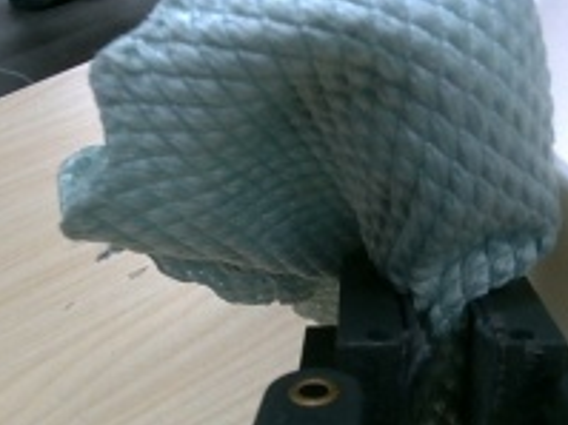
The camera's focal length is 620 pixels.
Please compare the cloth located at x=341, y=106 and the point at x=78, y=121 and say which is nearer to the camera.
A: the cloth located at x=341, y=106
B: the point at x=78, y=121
A
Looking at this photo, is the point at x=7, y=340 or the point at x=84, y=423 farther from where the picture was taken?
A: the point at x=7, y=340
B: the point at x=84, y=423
A
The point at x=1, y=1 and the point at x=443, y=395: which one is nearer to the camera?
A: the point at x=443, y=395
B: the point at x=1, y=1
A
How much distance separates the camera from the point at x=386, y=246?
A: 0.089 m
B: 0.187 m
A
